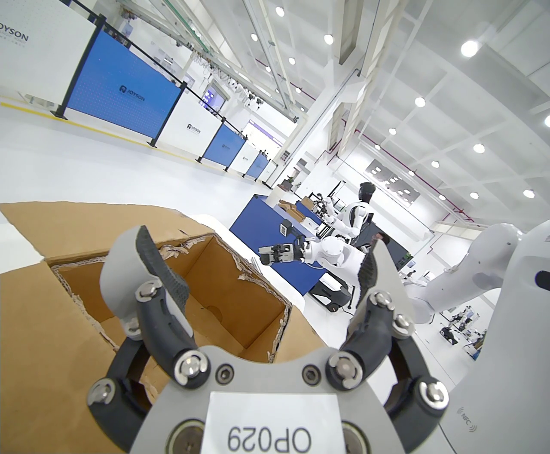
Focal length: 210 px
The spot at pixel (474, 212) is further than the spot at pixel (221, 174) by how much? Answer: 1.56m.
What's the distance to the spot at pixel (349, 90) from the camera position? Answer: 5.59m.
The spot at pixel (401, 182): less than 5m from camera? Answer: No.
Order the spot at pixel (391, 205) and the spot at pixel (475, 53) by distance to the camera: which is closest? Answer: The spot at pixel (475, 53).
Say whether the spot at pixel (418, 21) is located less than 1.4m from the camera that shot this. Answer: No.
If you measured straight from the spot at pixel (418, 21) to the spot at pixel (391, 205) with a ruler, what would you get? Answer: 4.94m.
